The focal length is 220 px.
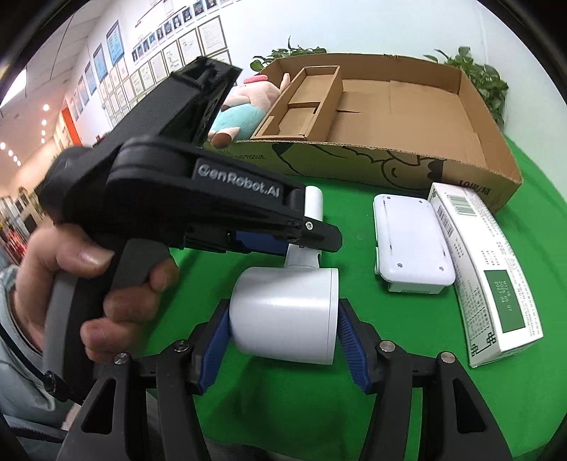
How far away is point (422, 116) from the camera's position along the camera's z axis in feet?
0.908

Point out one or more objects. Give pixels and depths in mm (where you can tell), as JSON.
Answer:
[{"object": "small cardboard insert", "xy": [301, 103], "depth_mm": 314}, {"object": "white flat case", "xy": [411, 237], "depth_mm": 153}, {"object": "white-green carton", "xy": [486, 262]}, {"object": "large open cardboard box", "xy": [389, 166], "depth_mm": 221}, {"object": "plush toy", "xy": [245, 106], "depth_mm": 275}]

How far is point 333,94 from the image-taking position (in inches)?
11.97

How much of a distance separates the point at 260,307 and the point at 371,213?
0.166 meters

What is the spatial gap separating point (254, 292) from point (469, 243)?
0.161 metres

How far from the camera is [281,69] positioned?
0.420 m

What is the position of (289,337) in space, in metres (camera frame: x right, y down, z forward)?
(0.003, 0.046, 0.102)

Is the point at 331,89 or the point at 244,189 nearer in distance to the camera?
the point at 244,189

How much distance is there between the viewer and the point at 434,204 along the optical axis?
0.589 ft

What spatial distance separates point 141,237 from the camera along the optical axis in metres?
0.094

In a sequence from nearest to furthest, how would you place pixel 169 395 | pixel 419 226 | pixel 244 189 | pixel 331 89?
pixel 169 395
pixel 244 189
pixel 419 226
pixel 331 89

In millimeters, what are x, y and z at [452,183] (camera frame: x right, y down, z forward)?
(201, -74, 192)

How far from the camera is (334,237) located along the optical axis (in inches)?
5.64

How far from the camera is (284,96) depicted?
30.7cm

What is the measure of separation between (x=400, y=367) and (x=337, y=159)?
24.2 cm

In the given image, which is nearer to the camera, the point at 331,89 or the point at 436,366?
the point at 436,366

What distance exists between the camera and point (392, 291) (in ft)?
0.490

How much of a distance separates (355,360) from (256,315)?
0.175 ft
